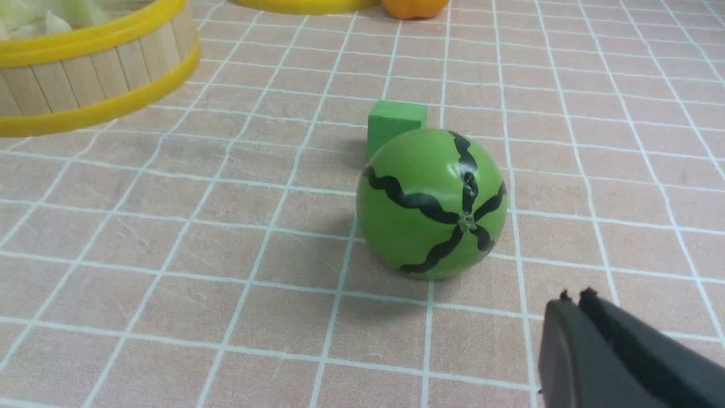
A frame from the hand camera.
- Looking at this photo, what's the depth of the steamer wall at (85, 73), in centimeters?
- Around 35.8 cm.
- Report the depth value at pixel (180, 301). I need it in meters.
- 0.267 m or so.
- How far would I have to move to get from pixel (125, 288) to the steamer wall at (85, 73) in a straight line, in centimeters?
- Close to 17.5 cm.
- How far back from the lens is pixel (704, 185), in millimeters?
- The camera is 349 mm from pixel (704, 185).
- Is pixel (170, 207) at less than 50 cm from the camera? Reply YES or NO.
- YES.
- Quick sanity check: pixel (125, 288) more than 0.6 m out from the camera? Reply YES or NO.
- NO.
